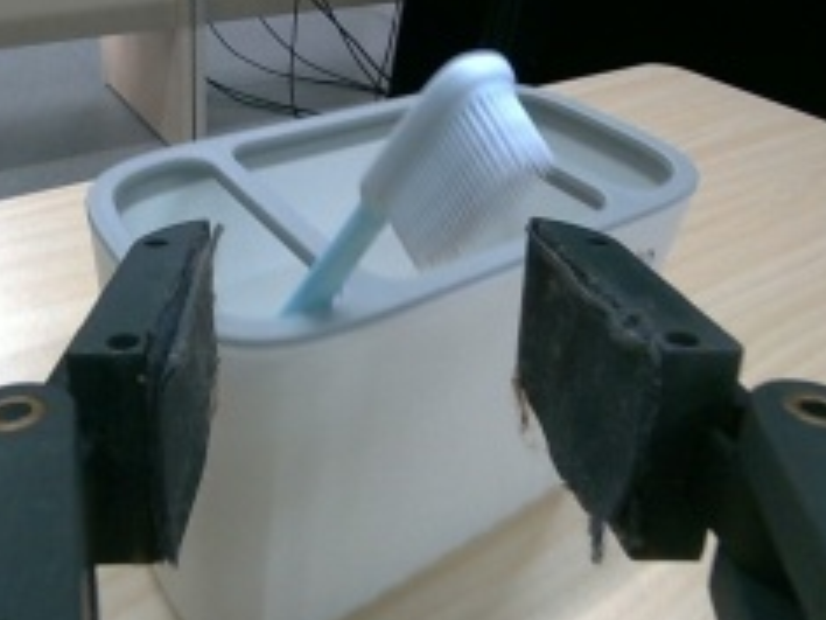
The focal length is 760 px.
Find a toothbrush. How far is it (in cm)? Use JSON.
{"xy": [463, 155], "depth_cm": 9.2}
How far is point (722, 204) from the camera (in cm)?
41.9
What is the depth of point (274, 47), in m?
2.16
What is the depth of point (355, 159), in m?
0.22
